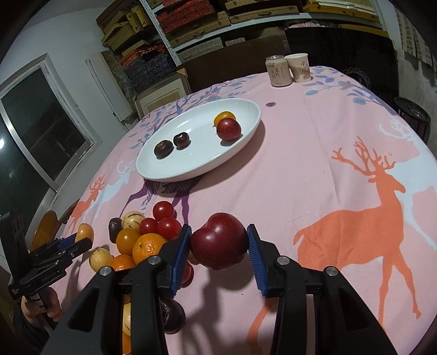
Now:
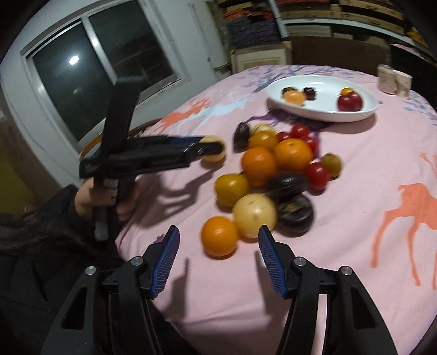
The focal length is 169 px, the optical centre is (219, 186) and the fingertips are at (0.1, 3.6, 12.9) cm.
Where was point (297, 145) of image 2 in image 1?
[145, 246]
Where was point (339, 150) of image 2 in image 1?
[210, 211]
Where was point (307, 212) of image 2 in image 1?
[167, 317]
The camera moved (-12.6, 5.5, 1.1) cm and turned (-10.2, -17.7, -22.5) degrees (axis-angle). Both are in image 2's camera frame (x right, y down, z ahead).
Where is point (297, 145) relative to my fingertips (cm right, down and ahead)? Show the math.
In image 1: (145, 246)
Lens distortion: too large to triangulate
Estimated depth ≈ 17.2 cm
Right of the camera ≈ 8.8 cm
Down from the camera ≈ -4.6 cm
Offset = (right, down, depth) − fingertips = (8.8, -4.6, 17.2) − (0.1, 3.6, 12.9) = (8.7, -8.2, 4.3) cm
Between the fingers? no
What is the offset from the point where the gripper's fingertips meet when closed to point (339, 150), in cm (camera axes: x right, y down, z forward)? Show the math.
In image 1: (210, 211)
Lens distortion: too large to triangulate
Estimated depth ≈ 19.2 cm
Right of the camera ≈ 17.1 cm
Down from the camera ≈ -5.1 cm
Offset = (right, down, depth) − fingertips = (17.1, -5.1, 19.2) − (0.1, 3.6, 12.9) = (17.0, -8.7, 6.3) cm
Between the fingers? no
